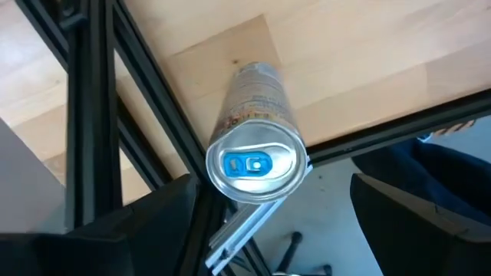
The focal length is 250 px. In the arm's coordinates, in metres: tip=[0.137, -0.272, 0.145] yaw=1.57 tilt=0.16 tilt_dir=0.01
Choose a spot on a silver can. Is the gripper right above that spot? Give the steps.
Silver can: pixel (253, 149)
Going straight down, the gripper lands at: (268, 166)
Gap right in the image ≈ -0.007 m
Gap up in the image ≈ 0.008 m
Image right, in the arm's axes = (cos(yaw), sin(yaw)) = (cos(1.57), sin(1.57)) = (0.001, 1.000)
Image up, in the arm's axes = (-sin(yaw), cos(yaw)) = (-1.000, 0.001)
Move = gap right · image right + gap up · image up = -0.007 · (0.001, 1.000) + 0.008 · (-1.000, 0.001) = (-0.008, -0.007) m
Goal = tip + move = (0.137, -0.272) + (-0.008, -0.007) = (0.129, -0.279) m
Length of the move = √((-0.008)² + (-0.007)²) = 0.011 m
Lined up (within 0.02 m)? 0.011 < 0.02, so yes
